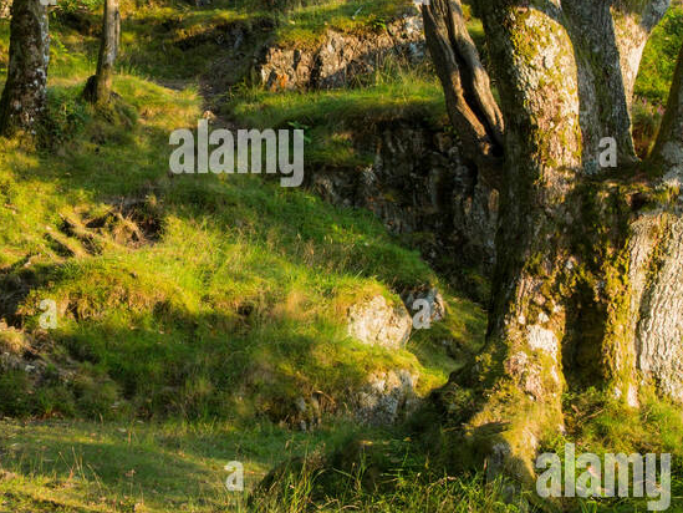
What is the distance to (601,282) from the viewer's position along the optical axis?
7114 millimetres

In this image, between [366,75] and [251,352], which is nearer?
[251,352]

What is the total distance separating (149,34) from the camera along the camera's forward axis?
21979mm

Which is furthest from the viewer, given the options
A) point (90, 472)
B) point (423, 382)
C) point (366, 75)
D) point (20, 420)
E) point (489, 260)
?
point (366, 75)

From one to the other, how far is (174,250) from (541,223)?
782cm

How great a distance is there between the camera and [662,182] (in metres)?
7.21

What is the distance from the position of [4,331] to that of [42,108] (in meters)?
5.39

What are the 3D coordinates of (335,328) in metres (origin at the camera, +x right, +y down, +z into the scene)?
(-0.12, 0.97, 12.98)

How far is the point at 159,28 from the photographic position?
22.2 metres

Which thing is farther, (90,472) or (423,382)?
(423,382)

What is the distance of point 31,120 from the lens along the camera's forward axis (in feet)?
50.2

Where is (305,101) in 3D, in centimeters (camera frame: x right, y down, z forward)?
(-77, -318, 1911)

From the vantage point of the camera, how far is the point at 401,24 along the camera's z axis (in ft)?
66.8

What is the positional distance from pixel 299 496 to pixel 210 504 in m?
1.58

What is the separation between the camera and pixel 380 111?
1793 cm

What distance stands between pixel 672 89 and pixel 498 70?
51.9 inches

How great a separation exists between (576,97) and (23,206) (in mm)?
9484

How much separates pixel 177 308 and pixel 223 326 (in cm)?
67

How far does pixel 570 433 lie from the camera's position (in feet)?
22.4

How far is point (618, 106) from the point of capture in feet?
26.7

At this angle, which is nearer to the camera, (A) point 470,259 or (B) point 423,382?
(B) point 423,382

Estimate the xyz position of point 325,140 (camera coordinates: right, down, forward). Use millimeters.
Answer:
(-341, -2208, 17725)

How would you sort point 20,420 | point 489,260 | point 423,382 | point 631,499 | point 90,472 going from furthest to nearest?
point 489,260 → point 423,382 → point 20,420 → point 90,472 → point 631,499
